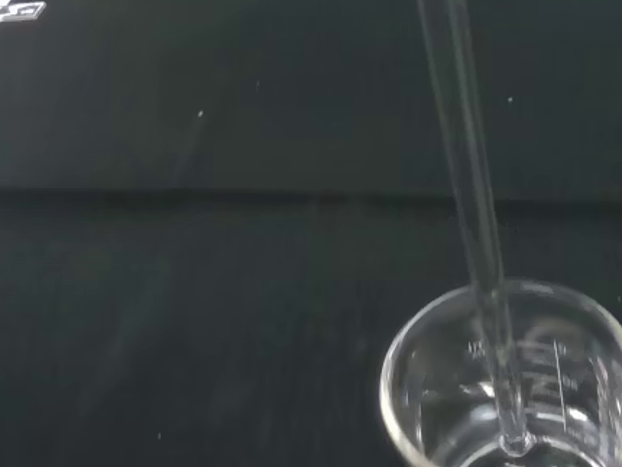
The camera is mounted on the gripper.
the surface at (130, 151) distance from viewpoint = 51.5cm
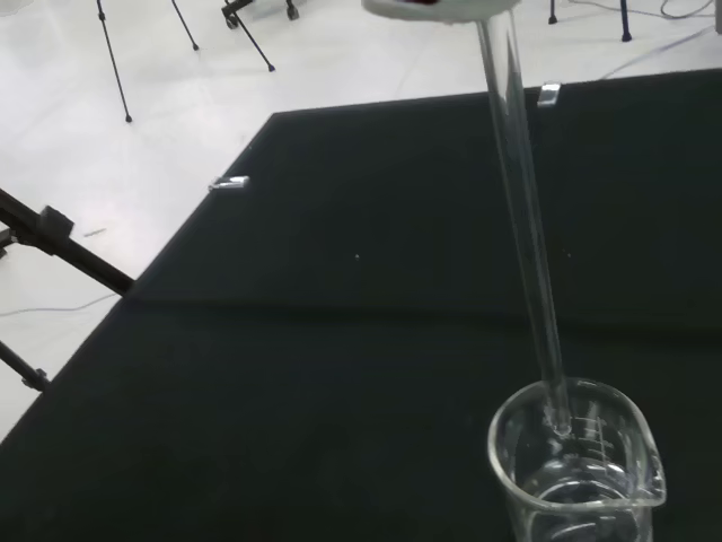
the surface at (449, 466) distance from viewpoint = 41.7cm
